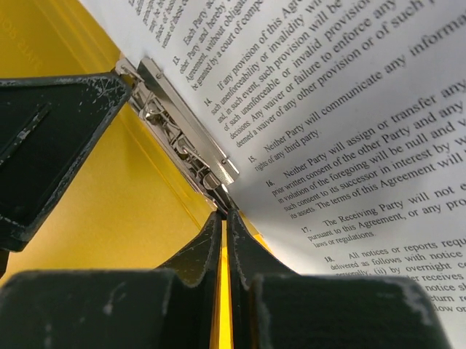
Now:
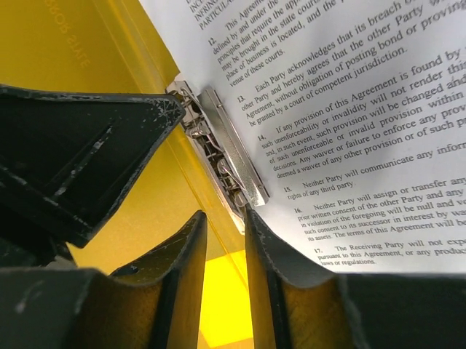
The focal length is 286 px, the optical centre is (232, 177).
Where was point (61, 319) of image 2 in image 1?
on the gripper
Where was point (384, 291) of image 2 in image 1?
on the gripper
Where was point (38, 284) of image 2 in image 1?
on the gripper
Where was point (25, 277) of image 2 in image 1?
on the gripper
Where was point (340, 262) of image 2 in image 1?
hidden
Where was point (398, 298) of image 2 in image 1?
on the gripper
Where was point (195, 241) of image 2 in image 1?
on the gripper
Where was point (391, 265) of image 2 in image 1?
hidden
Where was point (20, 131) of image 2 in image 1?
out of view
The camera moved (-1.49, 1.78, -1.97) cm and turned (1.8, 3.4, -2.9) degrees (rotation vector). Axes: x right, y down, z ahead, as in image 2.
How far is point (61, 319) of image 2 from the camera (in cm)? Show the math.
Match in image 1: it moves with the camera, so can't triangulate
Depth ≈ 3.0 cm
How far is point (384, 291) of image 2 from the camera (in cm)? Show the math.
Match in image 1: it moves with the camera, so can't triangulate
Depth ≈ 3.2 cm
